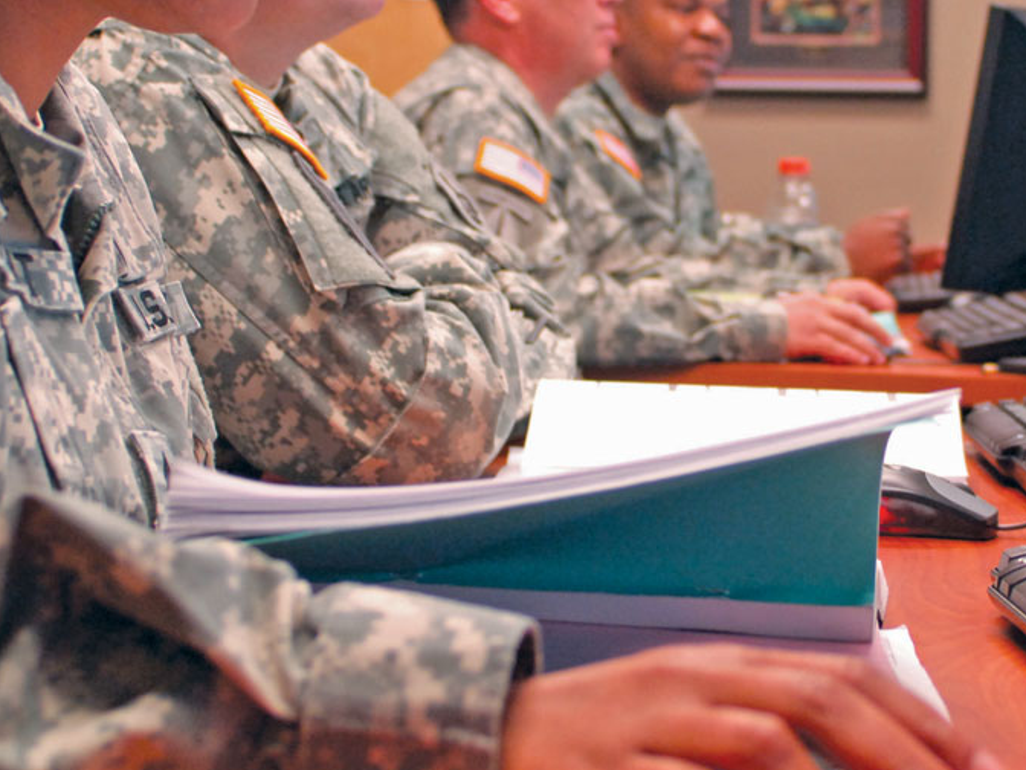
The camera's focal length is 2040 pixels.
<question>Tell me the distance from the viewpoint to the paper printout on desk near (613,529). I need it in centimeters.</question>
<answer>82.1</answer>
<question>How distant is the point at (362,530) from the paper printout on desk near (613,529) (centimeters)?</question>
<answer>10.0</answer>
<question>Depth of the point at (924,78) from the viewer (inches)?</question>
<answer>142.7</answer>
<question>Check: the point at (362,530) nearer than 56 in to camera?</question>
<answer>Yes</answer>
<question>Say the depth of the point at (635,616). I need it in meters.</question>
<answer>0.841</answer>
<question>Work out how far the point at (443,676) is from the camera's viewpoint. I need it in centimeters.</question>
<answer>71.1</answer>
